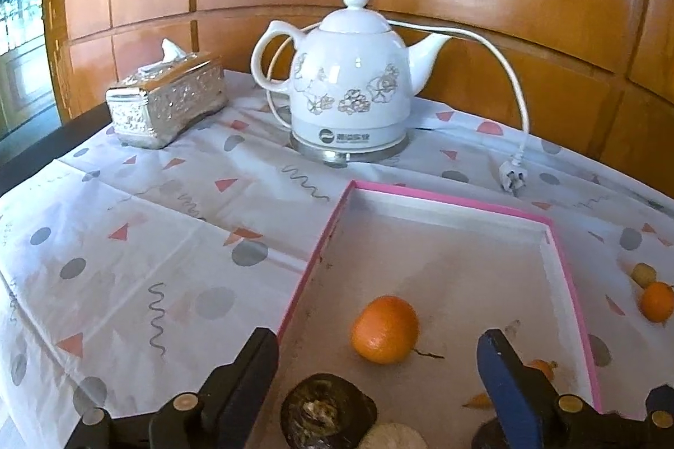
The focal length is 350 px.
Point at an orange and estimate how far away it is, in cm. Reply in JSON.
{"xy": [387, 328], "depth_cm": 18.1}
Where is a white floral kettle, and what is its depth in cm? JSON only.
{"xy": [356, 78], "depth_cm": 32.6}
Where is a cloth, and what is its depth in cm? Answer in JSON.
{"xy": [122, 273], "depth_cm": 23.2}
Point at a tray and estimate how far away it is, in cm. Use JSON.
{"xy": [474, 265], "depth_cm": 27.2}
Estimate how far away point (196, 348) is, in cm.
19.6
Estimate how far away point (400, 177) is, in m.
0.351
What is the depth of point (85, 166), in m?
0.355
